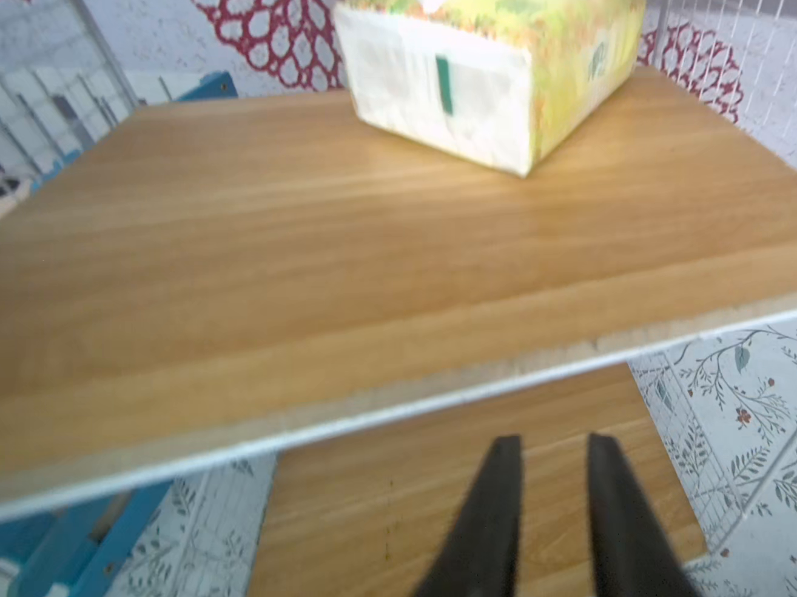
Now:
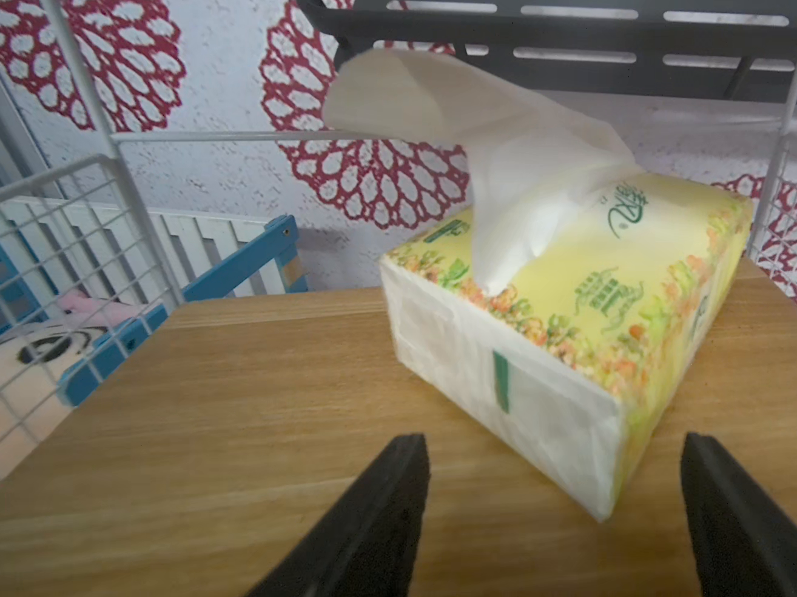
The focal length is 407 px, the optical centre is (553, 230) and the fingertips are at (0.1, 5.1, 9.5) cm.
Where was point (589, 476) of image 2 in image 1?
[513, 138]
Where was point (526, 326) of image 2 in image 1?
[459, 23]
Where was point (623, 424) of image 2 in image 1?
[531, 75]
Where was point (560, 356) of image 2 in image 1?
[484, 35]
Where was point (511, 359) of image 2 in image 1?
[449, 57]
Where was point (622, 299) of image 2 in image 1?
[530, 8]
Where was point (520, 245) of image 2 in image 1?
out of view
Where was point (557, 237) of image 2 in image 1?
out of view
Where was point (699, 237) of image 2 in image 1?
out of view
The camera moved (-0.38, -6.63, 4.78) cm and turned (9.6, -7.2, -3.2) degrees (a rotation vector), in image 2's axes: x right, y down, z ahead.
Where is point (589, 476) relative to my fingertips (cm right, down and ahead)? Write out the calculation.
Match in image 1: (513, 138)
Lens distortion: small, but non-square pixels can throw off triangulation
Estimated depth ≈ 10.8 cm
Right of the camera ≈ 1.0 cm
Down from the camera ≈ 6.1 cm
From the fingertips = (right, down, depth) − fingertips = (1.0, 6.1, 10.8) − (0.1, 5.1, 9.5) = (0.9, 1.0, 1.3) cm
Would closing now pinch that exact spot? maybe
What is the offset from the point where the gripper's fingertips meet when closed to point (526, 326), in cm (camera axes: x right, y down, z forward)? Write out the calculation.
Match in image 1: (459, 23)
Lens distortion: small, but non-square pixels can throw off triangulation
Estimated depth ≈ 11.1 cm
Right of the camera ≈ -0.7 cm
Down from the camera ≈ 2.4 cm
From the fingertips = (right, down, depth) − fingertips = (-0.7, 2.4, 11.1) − (0.1, 5.1, 9.5) = (-0.8, -2.7, 1.6) cm
Would closing now pinch that exact spot? no
